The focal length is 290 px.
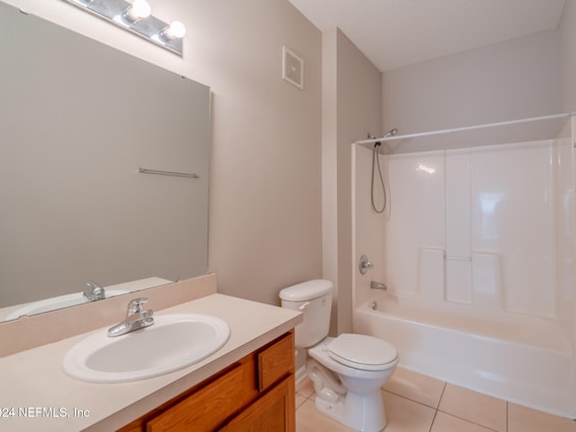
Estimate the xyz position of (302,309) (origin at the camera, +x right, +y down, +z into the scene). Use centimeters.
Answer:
(9, 56, 175)

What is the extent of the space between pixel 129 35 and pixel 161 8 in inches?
8.3

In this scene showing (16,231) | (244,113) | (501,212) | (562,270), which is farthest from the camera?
(501,212)

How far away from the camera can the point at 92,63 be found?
1.09m

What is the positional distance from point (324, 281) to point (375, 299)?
89 cm

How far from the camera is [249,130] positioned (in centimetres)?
170

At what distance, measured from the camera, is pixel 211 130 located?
4.90 feet

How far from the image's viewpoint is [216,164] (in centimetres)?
153

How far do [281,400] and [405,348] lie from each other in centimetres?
148

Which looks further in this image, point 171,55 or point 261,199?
point 261,199

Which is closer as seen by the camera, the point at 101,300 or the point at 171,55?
the point at 101,300

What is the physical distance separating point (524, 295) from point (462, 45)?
2.20 m

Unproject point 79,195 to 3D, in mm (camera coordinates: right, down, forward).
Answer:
(-734, -71, 1060)

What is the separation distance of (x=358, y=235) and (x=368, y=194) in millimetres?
447

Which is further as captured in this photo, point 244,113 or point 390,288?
point 390,288

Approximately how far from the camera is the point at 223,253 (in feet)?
5.08

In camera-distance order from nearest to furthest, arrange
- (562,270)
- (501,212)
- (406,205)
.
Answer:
(562,270)
(501,212)
(406,205)

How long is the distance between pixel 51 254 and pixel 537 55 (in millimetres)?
3416

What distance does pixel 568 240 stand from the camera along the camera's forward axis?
1.85 metres

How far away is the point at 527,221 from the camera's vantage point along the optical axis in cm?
226

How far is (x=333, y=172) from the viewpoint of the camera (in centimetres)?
222

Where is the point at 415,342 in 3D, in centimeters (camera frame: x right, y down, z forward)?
(97, 96, 215)

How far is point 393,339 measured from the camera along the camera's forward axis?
7.34 feet
